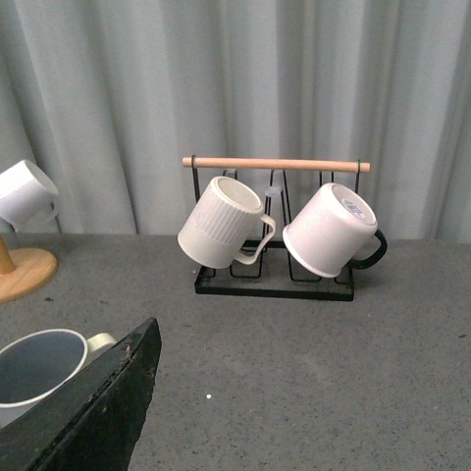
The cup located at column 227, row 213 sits 0.380 metres from the gripper's fingertips.
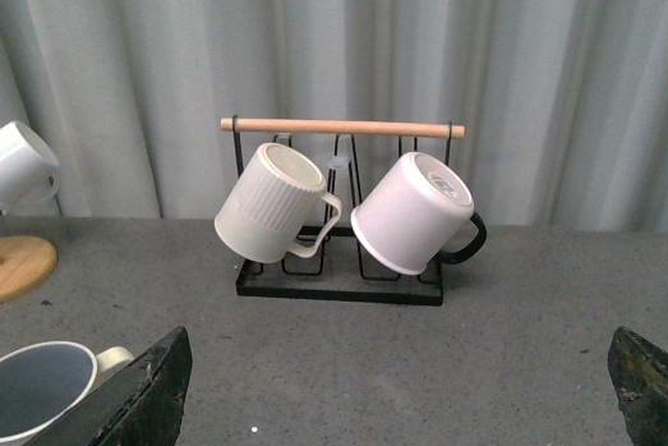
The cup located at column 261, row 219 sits 0.394 metres from the gripper's fingertips.
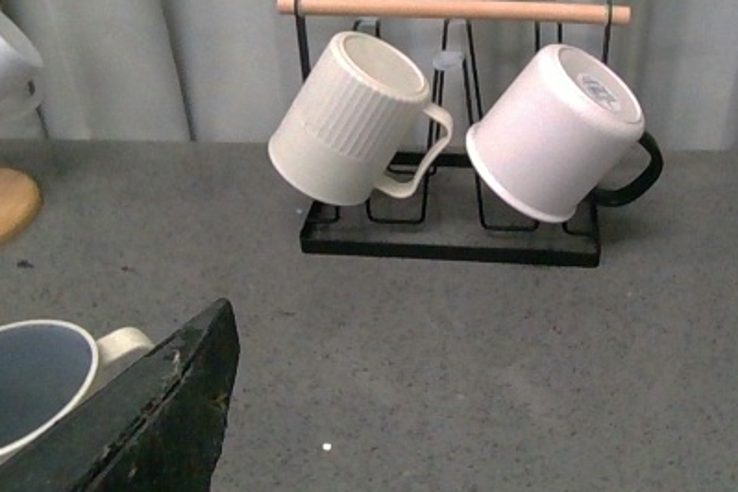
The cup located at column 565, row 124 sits 0.358 metres from the gripper's fingertips.
